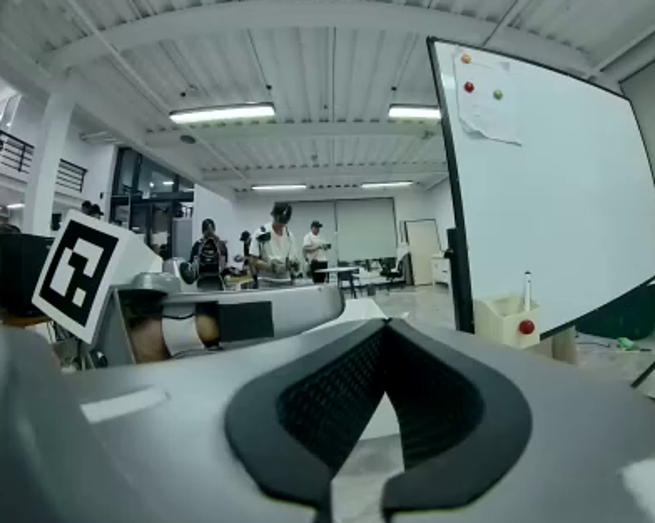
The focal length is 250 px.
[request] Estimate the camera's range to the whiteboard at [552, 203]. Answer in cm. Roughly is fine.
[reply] 50cm
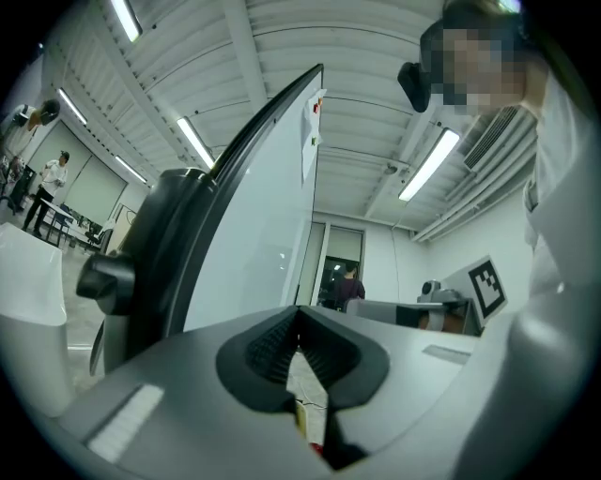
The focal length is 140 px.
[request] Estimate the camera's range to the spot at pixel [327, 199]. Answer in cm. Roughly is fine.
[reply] 265cm
